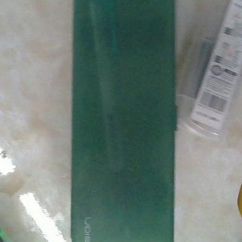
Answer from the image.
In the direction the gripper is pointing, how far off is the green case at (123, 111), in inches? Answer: 2.8 in forward.
